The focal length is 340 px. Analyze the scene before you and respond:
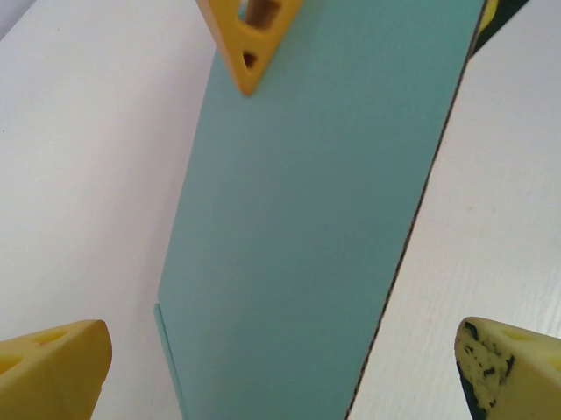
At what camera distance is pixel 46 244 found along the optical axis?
280mm

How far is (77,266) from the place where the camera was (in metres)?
0.27

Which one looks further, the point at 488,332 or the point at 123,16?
the point at 123,16

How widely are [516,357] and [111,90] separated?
1.206 ft

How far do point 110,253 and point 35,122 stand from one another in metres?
0.18

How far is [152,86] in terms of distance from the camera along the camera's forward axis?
32.5 cm

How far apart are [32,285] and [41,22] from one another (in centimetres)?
31.9

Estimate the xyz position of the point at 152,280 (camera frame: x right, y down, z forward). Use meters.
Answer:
(-0.092, 0.051, 0.250)

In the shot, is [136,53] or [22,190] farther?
[136,53]

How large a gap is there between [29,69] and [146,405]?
14.48 inches

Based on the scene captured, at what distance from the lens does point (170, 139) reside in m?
0.30

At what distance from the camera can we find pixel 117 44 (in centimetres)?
35.8

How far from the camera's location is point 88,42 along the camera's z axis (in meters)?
0.37

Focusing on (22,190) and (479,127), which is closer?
(479,127)

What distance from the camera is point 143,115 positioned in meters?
0.31

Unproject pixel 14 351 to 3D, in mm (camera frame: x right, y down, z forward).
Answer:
(-57, 31, 74)

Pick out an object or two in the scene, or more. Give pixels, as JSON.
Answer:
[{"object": "box", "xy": [308, 219]}]

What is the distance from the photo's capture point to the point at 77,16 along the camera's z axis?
389mm
